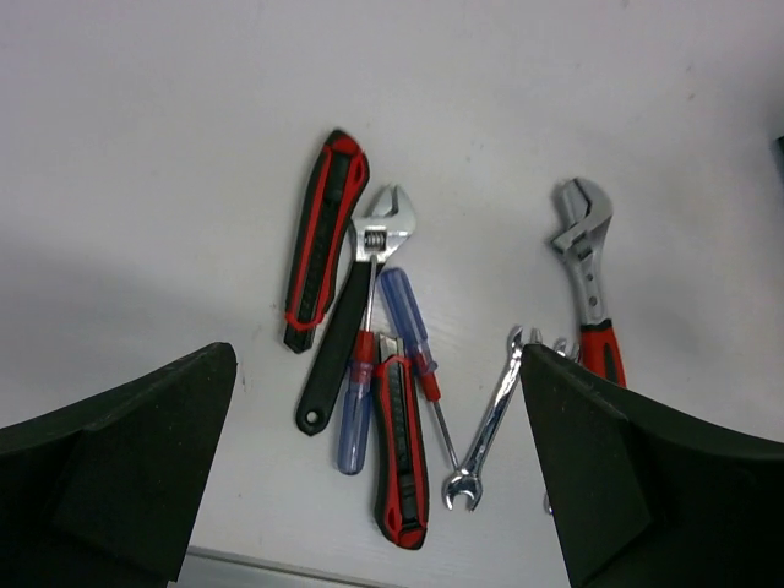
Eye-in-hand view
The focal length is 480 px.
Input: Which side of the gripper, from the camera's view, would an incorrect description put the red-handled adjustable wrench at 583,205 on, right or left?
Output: left
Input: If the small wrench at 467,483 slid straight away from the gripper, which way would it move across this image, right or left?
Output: right
